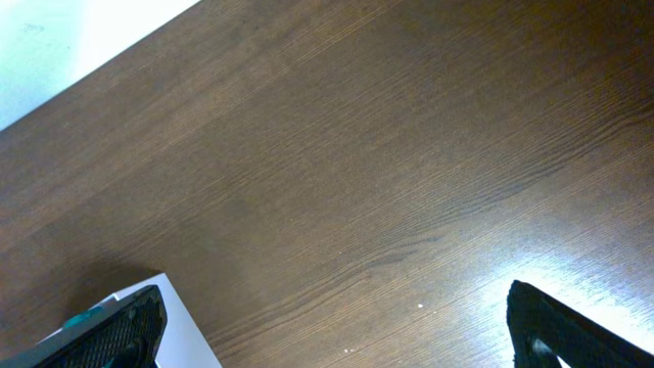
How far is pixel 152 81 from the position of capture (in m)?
0.437

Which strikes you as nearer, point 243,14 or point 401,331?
point 401,331

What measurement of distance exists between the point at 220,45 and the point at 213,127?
10.7 cm

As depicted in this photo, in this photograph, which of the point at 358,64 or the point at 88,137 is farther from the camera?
the point at 88,137

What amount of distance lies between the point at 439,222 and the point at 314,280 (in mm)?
170

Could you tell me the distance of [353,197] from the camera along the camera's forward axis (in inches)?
16.15

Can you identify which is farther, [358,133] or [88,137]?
[88,137]

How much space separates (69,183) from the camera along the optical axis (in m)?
0.444

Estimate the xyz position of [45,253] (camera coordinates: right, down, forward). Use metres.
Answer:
(-0.378, 0.095, 0.446)

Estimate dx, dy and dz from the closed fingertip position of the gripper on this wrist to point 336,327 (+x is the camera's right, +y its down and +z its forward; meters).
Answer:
(0.016, 0.144, 0.314)

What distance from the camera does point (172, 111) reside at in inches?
17.07

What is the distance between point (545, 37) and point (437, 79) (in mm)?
136

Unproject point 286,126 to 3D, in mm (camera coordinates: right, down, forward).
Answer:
(-47, -72, 420)

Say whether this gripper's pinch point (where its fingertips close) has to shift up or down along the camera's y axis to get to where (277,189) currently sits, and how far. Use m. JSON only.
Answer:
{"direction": "up", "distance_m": 0.026}

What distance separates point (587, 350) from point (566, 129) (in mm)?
415

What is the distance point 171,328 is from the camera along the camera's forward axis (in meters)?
0.090

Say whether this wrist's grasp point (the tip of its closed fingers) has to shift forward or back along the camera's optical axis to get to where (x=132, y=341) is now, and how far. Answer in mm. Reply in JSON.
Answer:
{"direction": "back", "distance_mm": 18}

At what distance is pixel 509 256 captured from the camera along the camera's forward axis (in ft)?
1.289

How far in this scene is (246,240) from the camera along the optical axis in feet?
1.381

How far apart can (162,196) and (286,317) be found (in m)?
0.223

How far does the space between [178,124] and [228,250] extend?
17.8cm

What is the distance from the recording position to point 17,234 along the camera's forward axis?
45.0cm

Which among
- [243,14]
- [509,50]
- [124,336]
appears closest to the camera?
[124,336]

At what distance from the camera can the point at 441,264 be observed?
39.9cm

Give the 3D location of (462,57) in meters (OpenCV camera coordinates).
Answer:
(0.169, -0.153, 0.403)

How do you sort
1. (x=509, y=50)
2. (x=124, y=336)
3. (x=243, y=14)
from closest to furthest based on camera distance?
(x=124, y=336), (x=509, y=50), (x=243, y=14)

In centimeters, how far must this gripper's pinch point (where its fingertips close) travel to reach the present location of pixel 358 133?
33.4
